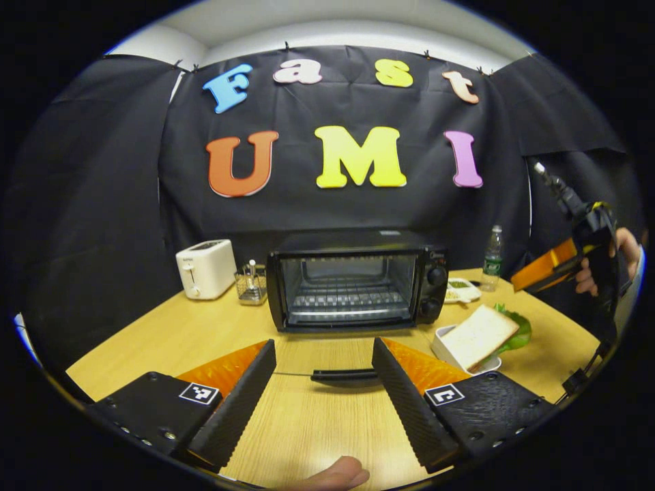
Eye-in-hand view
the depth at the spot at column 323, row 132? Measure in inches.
28.8 in
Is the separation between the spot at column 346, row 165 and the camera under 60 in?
Yes
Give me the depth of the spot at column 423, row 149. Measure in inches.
28.4 in
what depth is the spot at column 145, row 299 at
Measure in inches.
24.3 in
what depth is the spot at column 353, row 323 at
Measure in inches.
14.9 in
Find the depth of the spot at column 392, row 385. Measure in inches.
3.6 in
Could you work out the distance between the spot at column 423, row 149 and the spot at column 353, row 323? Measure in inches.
30.0 in
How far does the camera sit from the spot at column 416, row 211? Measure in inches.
29.4 in
